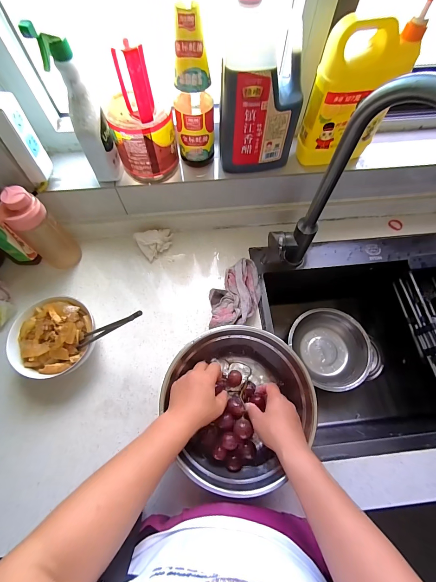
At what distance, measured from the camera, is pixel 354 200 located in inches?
26.83

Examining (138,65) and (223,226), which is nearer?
(138,65)

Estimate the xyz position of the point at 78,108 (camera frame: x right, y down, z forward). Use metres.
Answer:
(-0.220, -0.288, 0.429)

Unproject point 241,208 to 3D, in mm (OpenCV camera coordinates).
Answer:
(56, -193, 632)

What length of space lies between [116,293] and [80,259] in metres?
0.127

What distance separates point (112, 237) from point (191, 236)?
0.194m

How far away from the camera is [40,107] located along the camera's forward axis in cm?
50.2

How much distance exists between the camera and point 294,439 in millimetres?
378

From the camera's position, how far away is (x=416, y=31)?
39.6 centimetres

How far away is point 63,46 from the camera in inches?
14.73

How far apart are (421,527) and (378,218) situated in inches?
55.91

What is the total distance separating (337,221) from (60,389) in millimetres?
733

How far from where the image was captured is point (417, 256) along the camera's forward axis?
2.130ft

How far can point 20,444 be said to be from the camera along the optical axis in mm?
499

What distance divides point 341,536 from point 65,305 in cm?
54.0

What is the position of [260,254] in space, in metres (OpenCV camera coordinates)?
(0.104, -0.089, 0.657)

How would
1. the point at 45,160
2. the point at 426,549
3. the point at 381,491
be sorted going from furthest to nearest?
the point at 426,549, the point at 45,160, the point at 381,491

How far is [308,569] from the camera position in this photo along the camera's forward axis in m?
0.320

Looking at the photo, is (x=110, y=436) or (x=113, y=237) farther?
(x=113, y=237)

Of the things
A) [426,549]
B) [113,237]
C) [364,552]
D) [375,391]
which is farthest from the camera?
[426,549]

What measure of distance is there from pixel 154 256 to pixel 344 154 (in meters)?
0.430

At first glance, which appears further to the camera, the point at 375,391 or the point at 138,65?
the point at 375,391

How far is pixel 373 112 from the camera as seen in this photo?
31.0 cm
